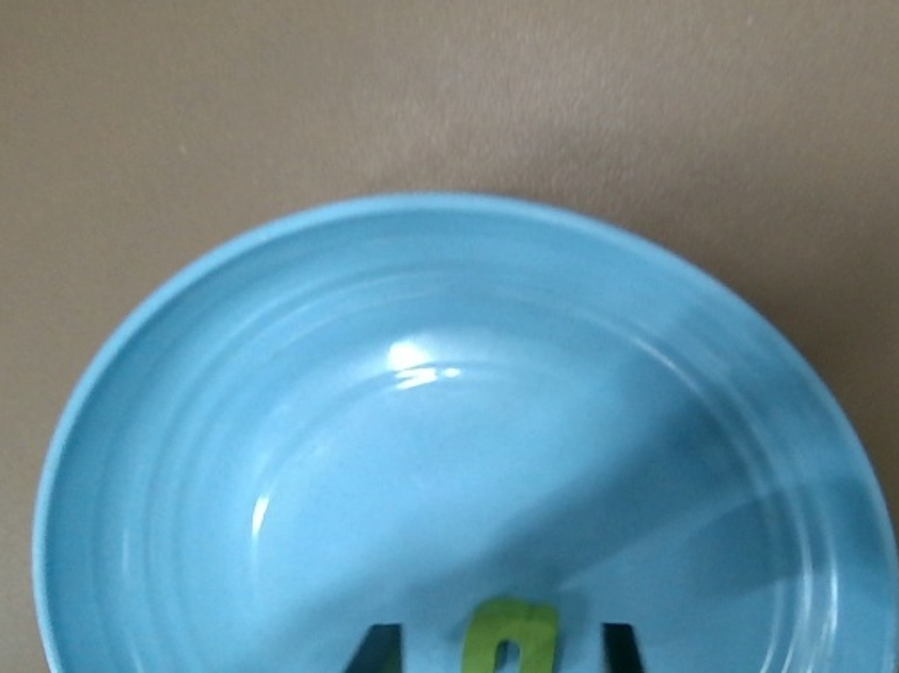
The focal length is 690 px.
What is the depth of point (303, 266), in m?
0.145
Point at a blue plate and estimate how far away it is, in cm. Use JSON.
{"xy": [408, 410], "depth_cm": 16.3}
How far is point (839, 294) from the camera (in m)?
0.158
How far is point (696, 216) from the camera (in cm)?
15.5
